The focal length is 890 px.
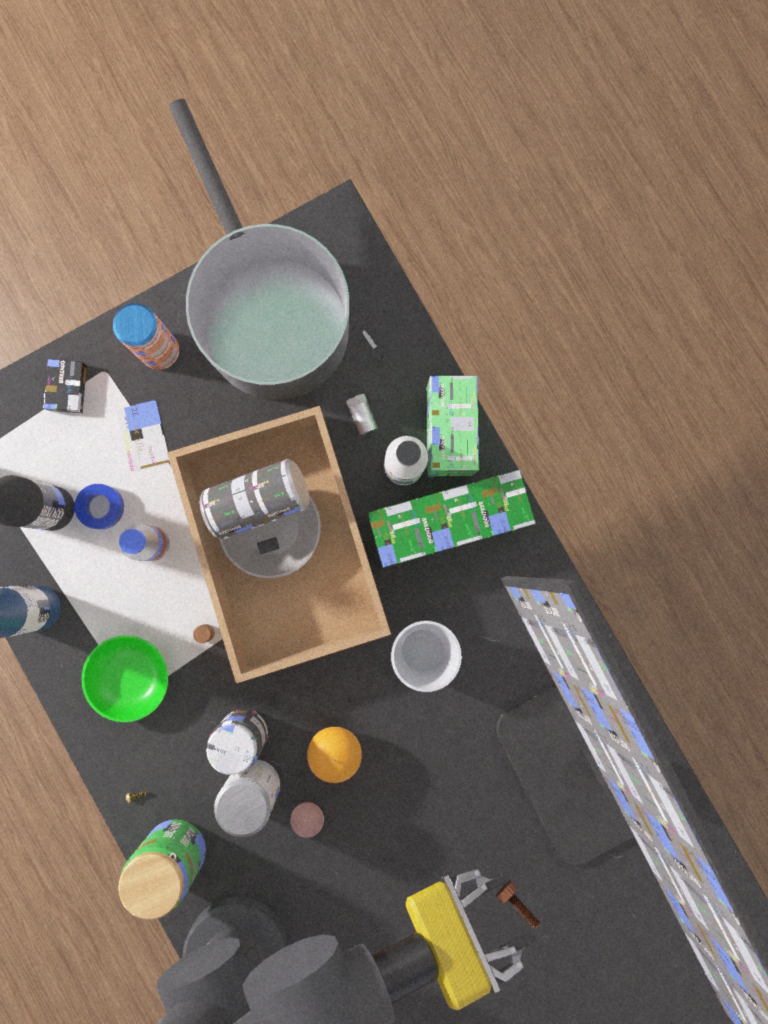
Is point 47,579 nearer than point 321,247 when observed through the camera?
No

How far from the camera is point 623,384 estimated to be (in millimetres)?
2019

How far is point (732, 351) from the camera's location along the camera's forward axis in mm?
2028

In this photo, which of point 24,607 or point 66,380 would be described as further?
point 66,380

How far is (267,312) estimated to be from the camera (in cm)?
120.4

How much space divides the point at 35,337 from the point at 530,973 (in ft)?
5.322

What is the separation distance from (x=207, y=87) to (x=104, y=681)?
1.482 meters

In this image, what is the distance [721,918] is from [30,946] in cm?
167.0

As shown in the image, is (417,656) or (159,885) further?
(417,656)

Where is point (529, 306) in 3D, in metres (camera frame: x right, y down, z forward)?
(0.330, -0.467, 2.026)

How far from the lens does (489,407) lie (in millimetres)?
2010

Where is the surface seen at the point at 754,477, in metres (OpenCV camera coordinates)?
(0.835, -0.078, 2.011)

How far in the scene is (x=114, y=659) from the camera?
1.170 m

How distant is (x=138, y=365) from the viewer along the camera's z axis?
1200mm

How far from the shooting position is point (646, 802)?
0.832 m

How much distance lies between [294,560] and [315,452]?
148 mm

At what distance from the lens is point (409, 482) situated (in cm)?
116.5
